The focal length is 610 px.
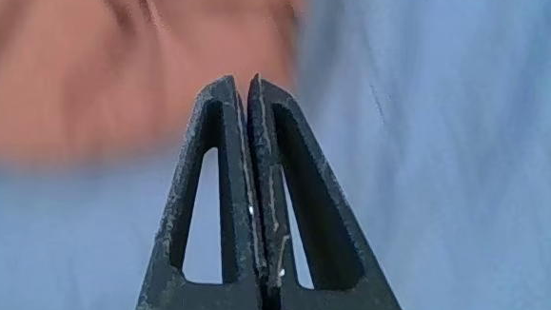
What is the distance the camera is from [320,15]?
41.3cm

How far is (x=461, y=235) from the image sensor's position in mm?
373

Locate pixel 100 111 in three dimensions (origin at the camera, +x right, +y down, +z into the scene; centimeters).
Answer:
(-10.9, -2.7, 36.8)

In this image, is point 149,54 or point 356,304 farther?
point 149,54

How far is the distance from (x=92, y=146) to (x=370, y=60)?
7.31 inches

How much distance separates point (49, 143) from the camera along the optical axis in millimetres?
367

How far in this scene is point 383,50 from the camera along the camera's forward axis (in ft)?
1.324

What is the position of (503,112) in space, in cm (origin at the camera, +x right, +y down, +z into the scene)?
(13.6, -2.6, 38.8)

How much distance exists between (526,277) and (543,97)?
10.7 centimetres

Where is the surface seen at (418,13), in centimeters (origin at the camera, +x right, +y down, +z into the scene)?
(9.1, -9.3, 40.8)

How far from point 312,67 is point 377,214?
10.3cm

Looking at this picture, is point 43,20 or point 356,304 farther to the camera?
point 43,20

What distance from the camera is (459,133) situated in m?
0.387

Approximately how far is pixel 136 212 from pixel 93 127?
6.2 cm

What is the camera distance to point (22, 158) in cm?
36.7

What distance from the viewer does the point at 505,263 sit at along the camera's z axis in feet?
1.212

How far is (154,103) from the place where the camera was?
0.359 metres

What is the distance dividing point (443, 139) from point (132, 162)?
194 millimetres

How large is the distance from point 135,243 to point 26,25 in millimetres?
156

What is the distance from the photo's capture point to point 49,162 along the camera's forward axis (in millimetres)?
390
